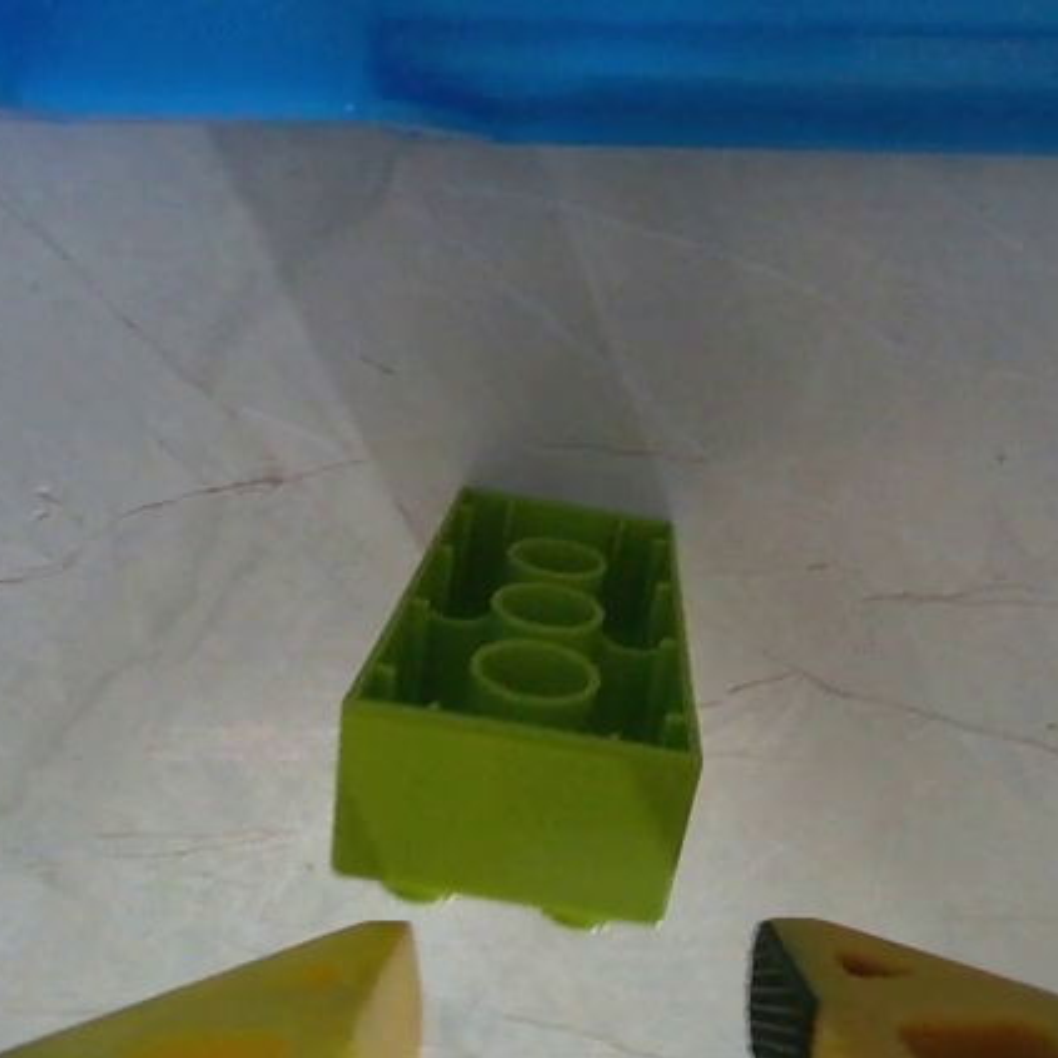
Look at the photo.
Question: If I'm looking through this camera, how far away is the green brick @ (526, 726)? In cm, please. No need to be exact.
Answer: ~9 cm

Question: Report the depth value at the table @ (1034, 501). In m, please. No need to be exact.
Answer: ~0.14 m

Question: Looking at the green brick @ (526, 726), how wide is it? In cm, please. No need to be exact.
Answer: ~3 cm

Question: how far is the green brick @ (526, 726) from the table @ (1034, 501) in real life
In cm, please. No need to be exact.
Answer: ~9 cm

